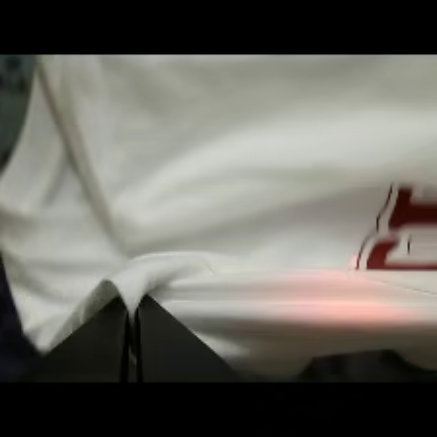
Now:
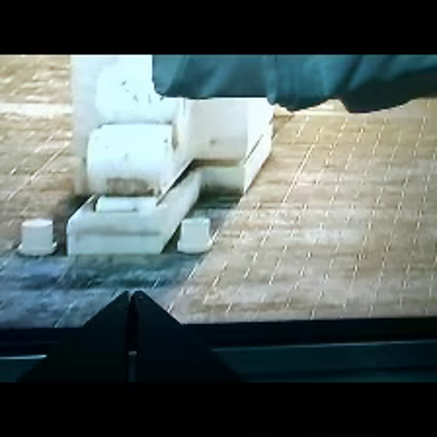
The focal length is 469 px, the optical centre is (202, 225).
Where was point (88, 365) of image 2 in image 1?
on the gripper
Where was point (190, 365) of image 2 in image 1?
on the gripper
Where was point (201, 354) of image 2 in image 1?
on the gripper
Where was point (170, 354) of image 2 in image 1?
on the gripper
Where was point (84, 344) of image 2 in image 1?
on the gripper
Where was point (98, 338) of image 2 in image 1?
on the gripper
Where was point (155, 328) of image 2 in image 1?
on the gripper
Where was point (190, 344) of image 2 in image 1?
on the gripper
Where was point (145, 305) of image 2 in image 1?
on the gripper
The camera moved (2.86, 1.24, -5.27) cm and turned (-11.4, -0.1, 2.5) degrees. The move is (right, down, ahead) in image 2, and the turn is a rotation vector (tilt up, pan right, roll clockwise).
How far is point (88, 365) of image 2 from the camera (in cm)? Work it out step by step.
In image 1: it moves with the camera, so can't triangulate
Estimated depth ≈ 10.5 cm
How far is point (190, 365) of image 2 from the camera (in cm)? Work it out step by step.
In image 1: it moves with the camera, so can't triangulate
Estimated depth ≈ 10.7 cm
